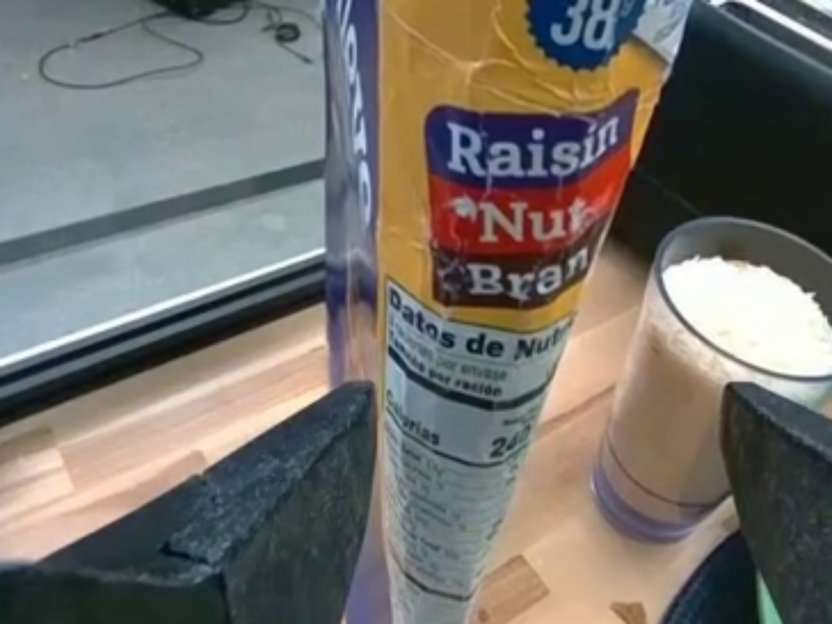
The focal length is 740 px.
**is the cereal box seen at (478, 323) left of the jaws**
yes

